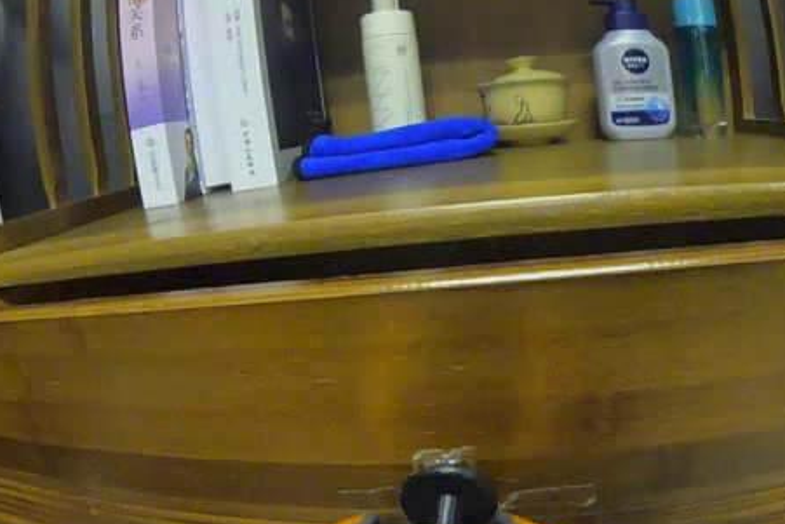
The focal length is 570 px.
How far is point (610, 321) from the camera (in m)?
0.140
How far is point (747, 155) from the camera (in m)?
0.280
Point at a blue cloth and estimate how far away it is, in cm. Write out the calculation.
Pixel: (455, 136)
Edges: (298, 161), (494, 132)
Size in pixels = sqrt((494 - 298)^2 + (161 - 132)^2) = 198 px
Physical size: about 13.1 cm
Distance from the camera = focal length * physical size / size in pixels = 570 * 13.1 / 198 = 37.7 cm
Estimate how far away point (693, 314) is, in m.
0.137
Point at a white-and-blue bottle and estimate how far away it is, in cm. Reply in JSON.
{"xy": [632, 72], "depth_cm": 39.1}
